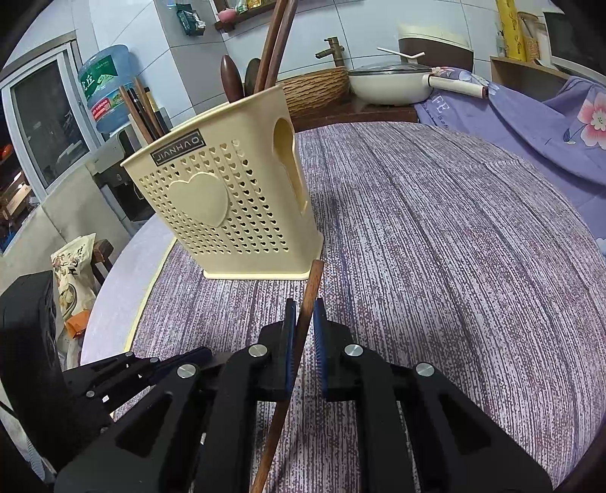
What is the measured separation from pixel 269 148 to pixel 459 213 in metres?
0.208

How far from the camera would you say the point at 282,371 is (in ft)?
0.230

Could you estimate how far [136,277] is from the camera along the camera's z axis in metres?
0.294

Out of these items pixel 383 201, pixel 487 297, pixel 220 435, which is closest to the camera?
pixel 220 435

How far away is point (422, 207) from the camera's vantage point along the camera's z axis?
233 millimetres

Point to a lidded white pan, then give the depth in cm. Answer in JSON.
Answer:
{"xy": [390, 82], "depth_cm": 50.3}

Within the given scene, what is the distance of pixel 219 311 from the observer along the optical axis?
20.8 cm

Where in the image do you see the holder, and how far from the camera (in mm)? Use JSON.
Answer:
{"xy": [223, 212], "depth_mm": 169}

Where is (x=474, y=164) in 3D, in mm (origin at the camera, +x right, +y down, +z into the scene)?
(257, -121, 266)

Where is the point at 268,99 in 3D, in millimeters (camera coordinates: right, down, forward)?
(-21, -89, 122)

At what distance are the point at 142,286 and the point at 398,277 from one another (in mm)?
323

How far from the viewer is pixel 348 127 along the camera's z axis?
1.622 ft

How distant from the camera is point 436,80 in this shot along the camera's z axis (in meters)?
0.447

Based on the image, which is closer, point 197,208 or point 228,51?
point 197,208

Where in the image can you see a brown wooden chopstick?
(298, 341)

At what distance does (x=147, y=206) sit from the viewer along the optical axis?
86.5cm

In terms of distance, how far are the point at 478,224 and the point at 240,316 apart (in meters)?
0.254

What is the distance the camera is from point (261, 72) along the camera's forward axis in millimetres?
127

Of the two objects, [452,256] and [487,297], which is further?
[452,256]

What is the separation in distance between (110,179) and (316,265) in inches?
43.97
